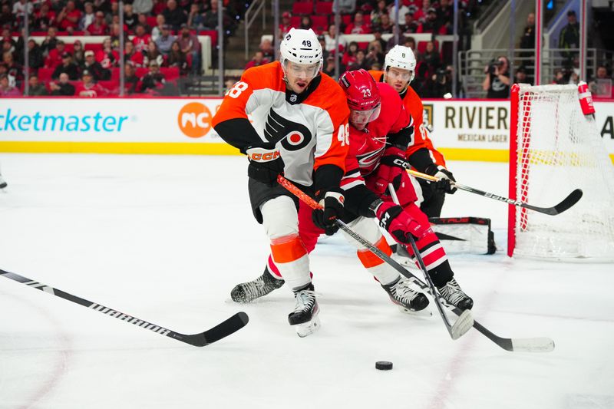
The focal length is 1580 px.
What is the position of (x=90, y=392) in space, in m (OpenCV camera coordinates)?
(-0.61, 0.53, 4.43)

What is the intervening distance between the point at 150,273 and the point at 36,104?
12.7 meters

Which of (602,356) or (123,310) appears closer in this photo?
(602,356)

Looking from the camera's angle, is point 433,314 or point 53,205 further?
point 53,205

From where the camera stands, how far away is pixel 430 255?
584cm

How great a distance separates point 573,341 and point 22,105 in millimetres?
15178

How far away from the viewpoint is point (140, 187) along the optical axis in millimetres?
13711

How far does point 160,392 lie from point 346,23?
49.1 ft

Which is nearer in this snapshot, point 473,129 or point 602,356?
point 602,356

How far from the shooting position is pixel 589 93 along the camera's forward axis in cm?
800

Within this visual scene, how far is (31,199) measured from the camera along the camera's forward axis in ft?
39.9

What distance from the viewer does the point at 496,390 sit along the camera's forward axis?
449 centimetres

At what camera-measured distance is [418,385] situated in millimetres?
4555

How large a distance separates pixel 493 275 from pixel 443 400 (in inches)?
127

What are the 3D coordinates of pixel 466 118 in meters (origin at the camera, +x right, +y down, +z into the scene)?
(1.74, -0.94, 17.27)

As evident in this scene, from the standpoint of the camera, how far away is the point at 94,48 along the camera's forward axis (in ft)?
66.3

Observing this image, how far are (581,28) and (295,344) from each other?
1094 cm

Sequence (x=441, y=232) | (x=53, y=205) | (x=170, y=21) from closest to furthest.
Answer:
(x=441, y=232), (x=53, y=205), (x=170, y=21)

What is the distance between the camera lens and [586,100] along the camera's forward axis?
7.95m

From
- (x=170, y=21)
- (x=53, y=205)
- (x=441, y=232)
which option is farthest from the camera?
(x=170, y=21)

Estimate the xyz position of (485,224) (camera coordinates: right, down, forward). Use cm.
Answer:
(95, 11, 840)

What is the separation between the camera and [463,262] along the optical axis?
8094mm

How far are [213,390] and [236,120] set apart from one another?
135cm
